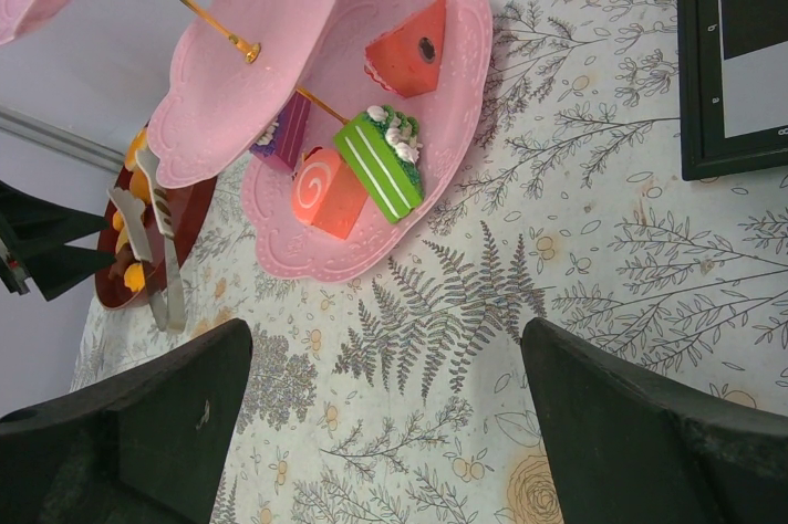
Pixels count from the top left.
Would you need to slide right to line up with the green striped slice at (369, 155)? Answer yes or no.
No

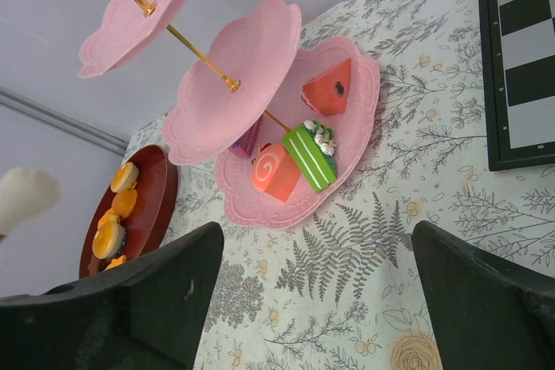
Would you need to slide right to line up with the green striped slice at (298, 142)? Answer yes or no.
No

